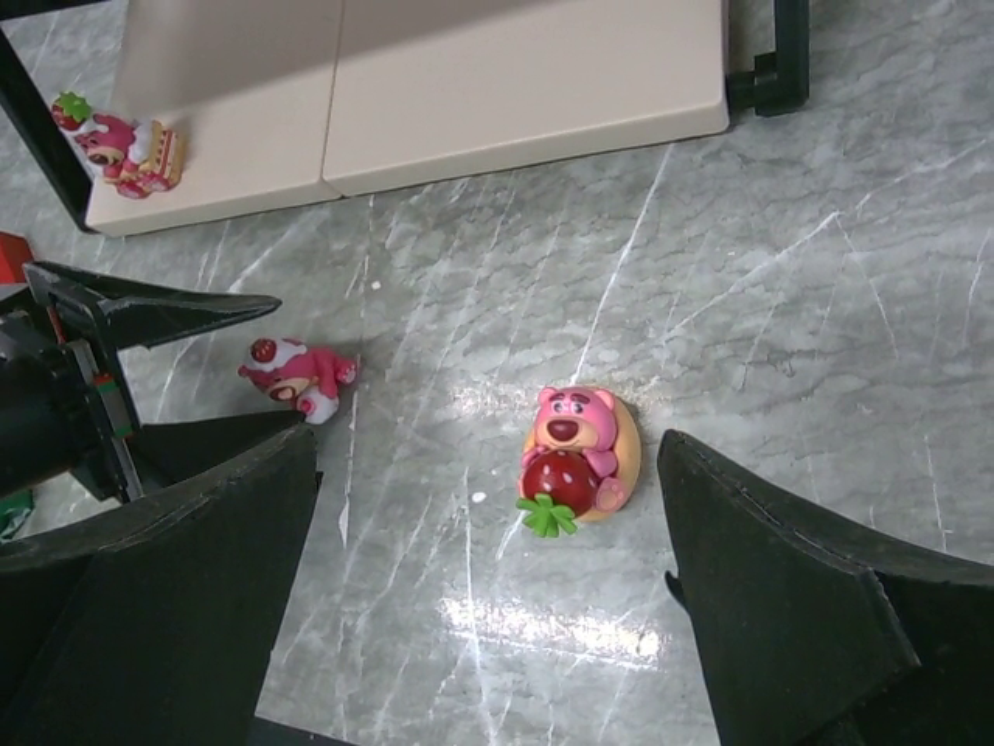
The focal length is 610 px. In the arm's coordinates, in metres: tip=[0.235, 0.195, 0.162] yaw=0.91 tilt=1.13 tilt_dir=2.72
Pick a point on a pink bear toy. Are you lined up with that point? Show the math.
Pink bear toy: pixel (295, 373)
Where the gripper would land if it went straight down: (636, 466)
Error right in the picture ≈ -0.178 m
Error up in the picture ≈ 0.051 m
Picture right, in the arm's axes = (cos(yaw), sin(yaw)) = (cos(0.91), sin(0.91)) = (0.614, 0.790)
Picture up, in the arm's axes = (-sin(yaw), cos(yaw)) = (-0.790, 0.614)
Move = error right * picture right + error up * picture up = -0.178 * (0.614, 0.790) + 0.051 * (-0.790, 0.614) = (-0.150, -0.109) m
Target = tip + move = (0.235, 0.195) + (-0.150, -0.109) = (0.085, 0.086) m
Length of the move = sqrt((-0.150)^2 + (-0.109)^2) = 0.185 m
Lined up (within 0.02 m)? 0.185 >= 0.02, so no
